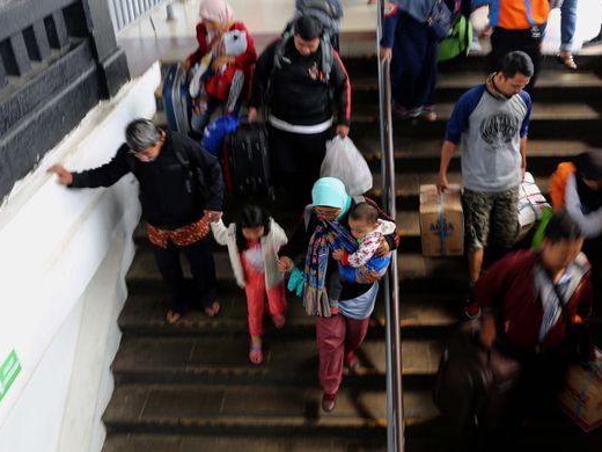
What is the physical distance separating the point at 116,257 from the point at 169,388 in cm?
104

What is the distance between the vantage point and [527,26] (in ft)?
13.3

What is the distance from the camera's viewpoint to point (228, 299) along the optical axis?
446cm

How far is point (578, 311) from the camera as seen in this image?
9.91 feet

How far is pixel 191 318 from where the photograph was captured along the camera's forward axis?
4.35m

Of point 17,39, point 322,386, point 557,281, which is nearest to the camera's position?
point 557,281

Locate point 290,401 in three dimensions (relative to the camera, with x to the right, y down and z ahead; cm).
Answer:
(-7, 121, 403)

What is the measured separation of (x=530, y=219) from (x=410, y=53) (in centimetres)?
162

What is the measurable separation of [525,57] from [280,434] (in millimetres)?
2842

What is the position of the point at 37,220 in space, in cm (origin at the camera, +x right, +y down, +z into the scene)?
(-147, -3, 332)

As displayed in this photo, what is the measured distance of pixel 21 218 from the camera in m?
3.16

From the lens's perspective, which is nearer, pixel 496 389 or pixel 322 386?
pixel 496 389

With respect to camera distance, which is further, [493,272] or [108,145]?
[108,145]

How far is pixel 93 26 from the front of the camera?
4.00 meters

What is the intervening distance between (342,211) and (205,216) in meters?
1.09

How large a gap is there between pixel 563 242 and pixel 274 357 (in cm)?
229

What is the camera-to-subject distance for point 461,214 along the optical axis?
3.98 metres

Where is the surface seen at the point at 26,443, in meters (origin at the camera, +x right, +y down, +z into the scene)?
(-1.58, 1.25, 3.42)

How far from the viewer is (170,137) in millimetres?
3481

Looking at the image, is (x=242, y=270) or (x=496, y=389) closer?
(x=496, y=389)

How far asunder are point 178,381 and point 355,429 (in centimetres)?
132

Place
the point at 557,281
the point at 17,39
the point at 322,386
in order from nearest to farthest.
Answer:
the point at 557,281 → the point at 17,39 → the point at 322,386

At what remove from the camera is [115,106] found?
13.9ft
